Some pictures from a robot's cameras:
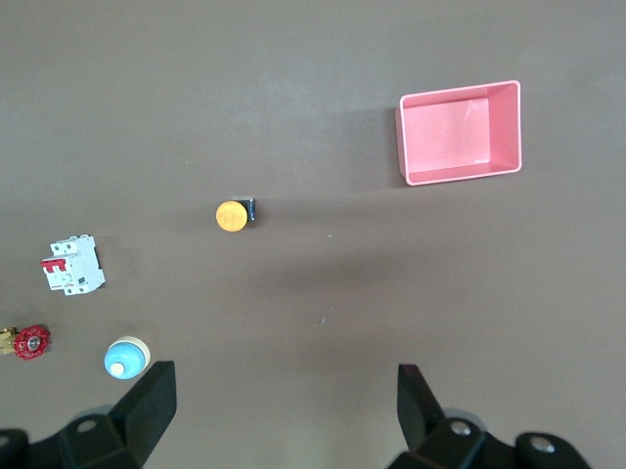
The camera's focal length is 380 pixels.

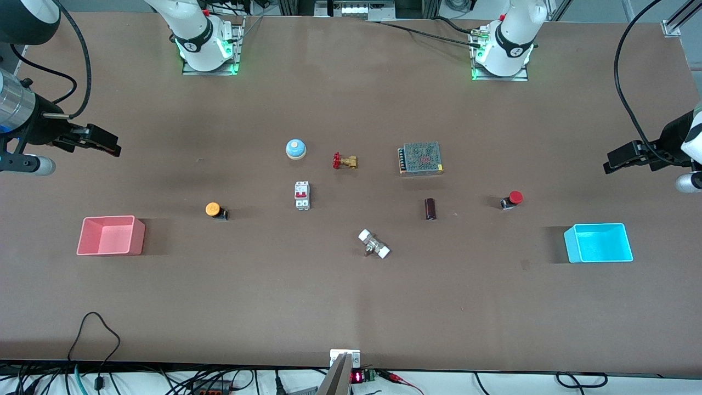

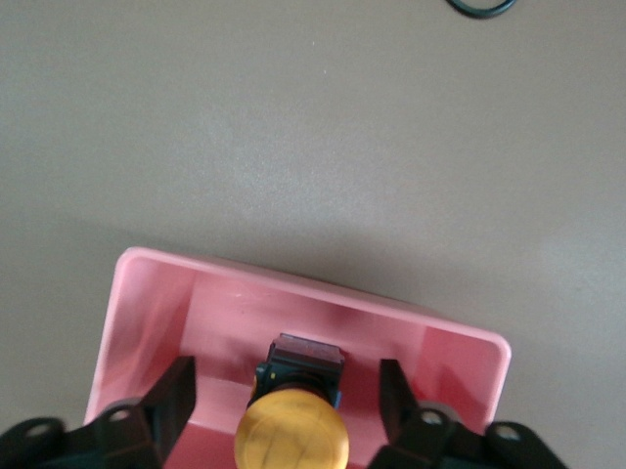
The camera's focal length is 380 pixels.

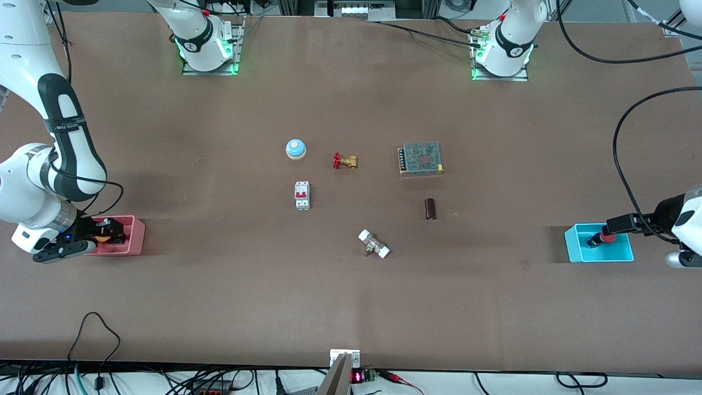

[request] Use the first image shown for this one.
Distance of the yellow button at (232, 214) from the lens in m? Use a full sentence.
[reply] The estimated depth of the yellow button at (232, 214) from the camera is 0.476 meters.
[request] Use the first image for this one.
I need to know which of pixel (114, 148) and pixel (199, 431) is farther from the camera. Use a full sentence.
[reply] Between pixel (114, 148) and pixel (199, 431), the object deeper in the scene is pixel (199, 431).
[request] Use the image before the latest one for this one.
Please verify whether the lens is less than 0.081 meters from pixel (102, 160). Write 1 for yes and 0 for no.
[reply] 0
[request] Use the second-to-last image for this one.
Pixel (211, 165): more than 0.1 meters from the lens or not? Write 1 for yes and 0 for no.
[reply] 1
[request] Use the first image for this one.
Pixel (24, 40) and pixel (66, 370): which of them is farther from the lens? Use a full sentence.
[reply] Given pixel (24, 40) and pixel (66, 370), the farther one from the lens is pixel (66, 370).
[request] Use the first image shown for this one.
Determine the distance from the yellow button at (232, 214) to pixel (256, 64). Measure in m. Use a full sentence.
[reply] The real-world distance between the yellow button at (232, 214) and pixel (256, 64) is approximately 0.207 meters.
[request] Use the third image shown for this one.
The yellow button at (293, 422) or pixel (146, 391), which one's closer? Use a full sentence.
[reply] In the depth comparison of pixel (146, 391) and the yellow button at (293, 422), the closer one is the yellow button at (293, 422).
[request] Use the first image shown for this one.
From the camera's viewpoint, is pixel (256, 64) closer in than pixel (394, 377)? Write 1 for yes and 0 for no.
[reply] 1
